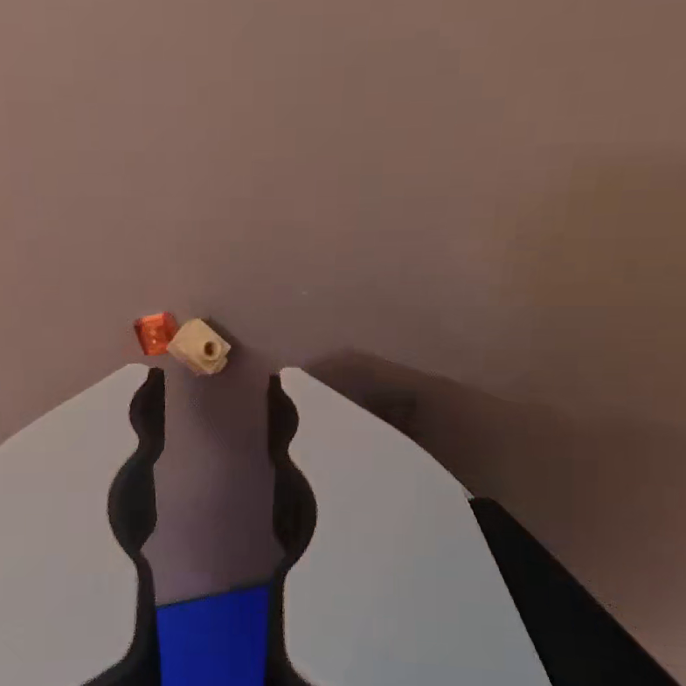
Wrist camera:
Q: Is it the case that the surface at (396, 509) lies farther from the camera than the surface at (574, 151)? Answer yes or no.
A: no
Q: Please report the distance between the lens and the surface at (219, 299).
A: around 153 millimeters
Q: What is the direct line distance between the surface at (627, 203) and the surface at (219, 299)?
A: around 81 millimeters
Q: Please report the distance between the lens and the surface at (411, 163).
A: around 142 millimeters
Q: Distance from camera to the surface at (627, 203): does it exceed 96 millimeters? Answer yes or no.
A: yes
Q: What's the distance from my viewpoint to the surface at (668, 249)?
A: around 154 millimeters
